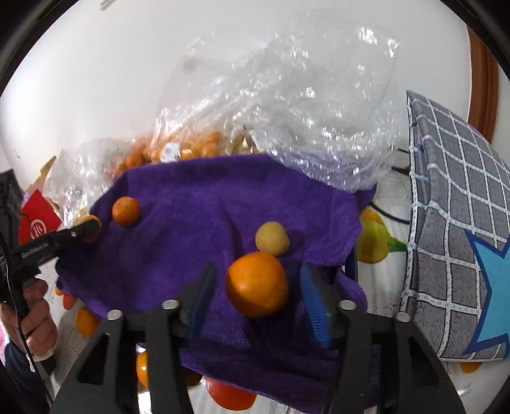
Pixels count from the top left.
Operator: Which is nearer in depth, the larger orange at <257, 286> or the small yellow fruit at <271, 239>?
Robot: It looks like the larger orange is nearer.
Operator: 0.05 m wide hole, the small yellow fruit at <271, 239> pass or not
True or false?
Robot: True
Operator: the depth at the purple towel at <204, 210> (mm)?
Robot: I'd estimate 213 mm.
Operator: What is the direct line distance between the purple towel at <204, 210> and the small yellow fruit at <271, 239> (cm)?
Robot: Somewhere around 10.0 cm.
